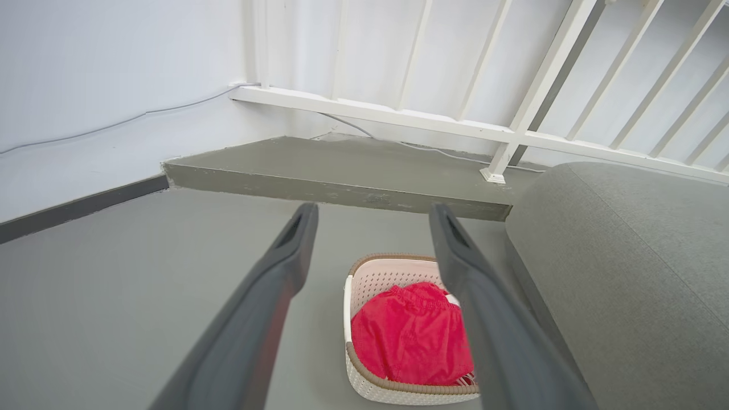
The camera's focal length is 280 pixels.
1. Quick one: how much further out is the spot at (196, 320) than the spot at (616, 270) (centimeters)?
The spot at (196, 320) is farther from the camera than the spot at (616, 270) by 8 centimetres.
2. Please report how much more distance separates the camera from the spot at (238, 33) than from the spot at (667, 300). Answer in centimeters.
Along the optical axis, the spot at (238, 33) is offset behind the spot at (667, 300) by 32 centimetres.
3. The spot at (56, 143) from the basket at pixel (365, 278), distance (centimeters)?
The segment joining the spot at (56, 143) and the basket at pixel (365, 278) has a length of 69 centimetres.
